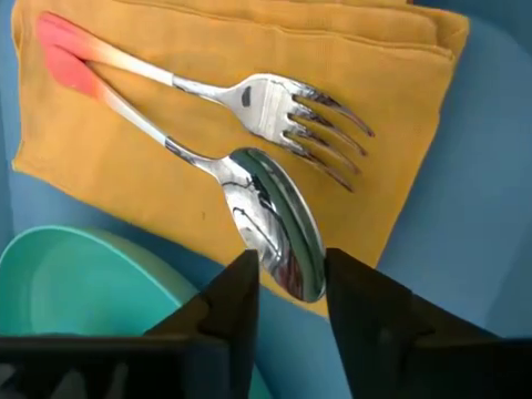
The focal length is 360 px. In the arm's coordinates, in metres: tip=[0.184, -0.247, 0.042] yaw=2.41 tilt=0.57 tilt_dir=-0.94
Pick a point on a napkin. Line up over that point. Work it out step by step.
Napkin: pixel (233, 123)
Spot straight below the gripper: (290, 263)
Error right in the picture: about -0.041 m
Error up in the picture: about 0.040 m
Picture right, in the arm's axes = (cos(yaw), sin(yaw)) = (cos(2.41), sin(2.41)) = (-0.744, 0.668)
Picture up, in the arm's axes = (-sin(yaw), cos(yaw)) = (-0.668, -0.744)
Move = error right * picture right + error up * picture up = -0.041 * (-0.744, 0.668) + 0.040 * (-0.668, -0.744) = (0.004, -0.057) m
New position = tip + move = (0.184, -0.247) + (0.004, -0.057) = (0.188, -0.304) m
Distance to move = sqrt(0.004^2 + (-0.057)^2) = 0.057 m
Lined up before the move (within 0.02 m)? 0.057 >= 0.02, so no
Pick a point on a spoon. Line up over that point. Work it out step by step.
Spoon: pixel (270, 226)
Spot straight below the gripper: (290, 263)
Error right in the picture: about -0.006 m
Error up in the picture: about 0.011 m
Picture right, in the arm's axes = (cos(yaw), sin(yaw)) = (cos(2.41), sin(2.41)) = (-0.744, 0.668)
Picture up, in the arm's axes = (-sin(yaw), cos(yaw)) = (-0.668, -0.744)
Move = error right * picture right + error up * picture up = -0.006 * (-0.744, 0.668) + 0.011 * (-0.668, -0.744) = (-0.003, -0.012) m
New position = tip + move = (0.184, -0.247) + (-0.003, -0.012) = (0.181, -0.259) m
Distance to move = sqrt((-0.003)^2 + (-0.012)^2) = 0.012 m
Lined up before the move (within 0.02 m)? 0.012 < 0.02, so yes
